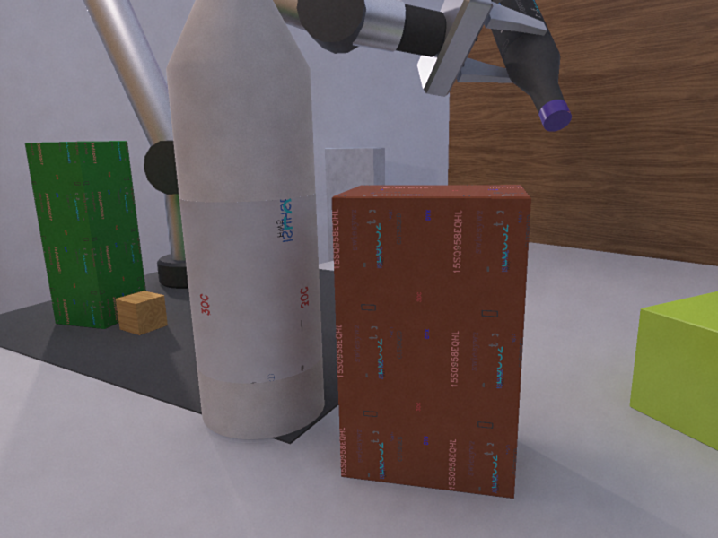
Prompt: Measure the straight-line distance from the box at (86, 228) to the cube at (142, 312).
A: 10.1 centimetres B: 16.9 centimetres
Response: A

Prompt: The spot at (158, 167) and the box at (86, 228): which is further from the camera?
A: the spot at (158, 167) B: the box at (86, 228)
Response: A

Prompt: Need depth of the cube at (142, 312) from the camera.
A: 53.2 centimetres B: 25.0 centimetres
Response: A

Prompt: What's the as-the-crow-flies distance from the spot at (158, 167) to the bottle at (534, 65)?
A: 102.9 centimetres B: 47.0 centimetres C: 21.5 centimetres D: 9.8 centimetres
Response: B

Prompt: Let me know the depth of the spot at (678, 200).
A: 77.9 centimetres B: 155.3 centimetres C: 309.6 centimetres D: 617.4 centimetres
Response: A

